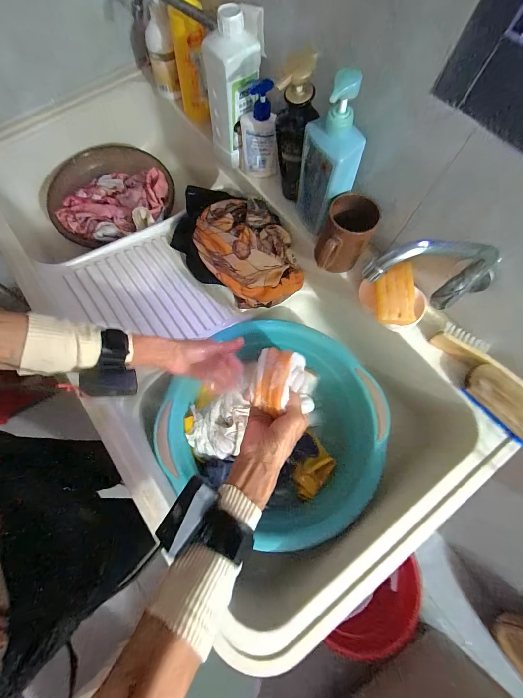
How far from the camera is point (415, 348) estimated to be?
54.9 centimetres

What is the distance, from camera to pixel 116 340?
39.6 centimetres

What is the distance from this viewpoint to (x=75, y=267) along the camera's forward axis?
580 mm

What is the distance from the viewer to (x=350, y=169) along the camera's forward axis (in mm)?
472

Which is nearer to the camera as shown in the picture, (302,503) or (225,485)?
(225,485)

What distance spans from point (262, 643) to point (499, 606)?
976 millimetres

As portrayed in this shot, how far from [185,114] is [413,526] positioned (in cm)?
96.9

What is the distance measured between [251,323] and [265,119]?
14.96 inches

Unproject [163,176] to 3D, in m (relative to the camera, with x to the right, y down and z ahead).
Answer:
(-0.259, -0.452, 0.747)

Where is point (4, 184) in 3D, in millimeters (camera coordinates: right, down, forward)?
(-648, -417, 684)

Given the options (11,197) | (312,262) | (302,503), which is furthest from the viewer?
(11,197)

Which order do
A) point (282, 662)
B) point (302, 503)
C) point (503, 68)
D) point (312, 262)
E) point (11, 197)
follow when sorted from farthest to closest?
1. point (11, 197)
2. point (312, 262)
3. point (302, 503)
4. point (282, 662)
5. point (503, 68)

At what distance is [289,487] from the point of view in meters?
0.591

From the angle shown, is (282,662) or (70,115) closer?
(282,662)

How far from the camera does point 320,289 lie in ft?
2.180

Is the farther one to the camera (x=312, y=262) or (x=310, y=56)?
(x=312, y=262)

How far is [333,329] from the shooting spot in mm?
701

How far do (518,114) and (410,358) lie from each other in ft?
1.148

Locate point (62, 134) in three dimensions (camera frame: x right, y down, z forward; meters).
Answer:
(-0.510, -0.551, 0.704)

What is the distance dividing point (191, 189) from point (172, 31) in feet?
0.919

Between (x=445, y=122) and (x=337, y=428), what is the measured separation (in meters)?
0.510

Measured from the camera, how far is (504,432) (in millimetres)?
508

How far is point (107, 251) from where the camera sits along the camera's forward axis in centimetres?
61.3
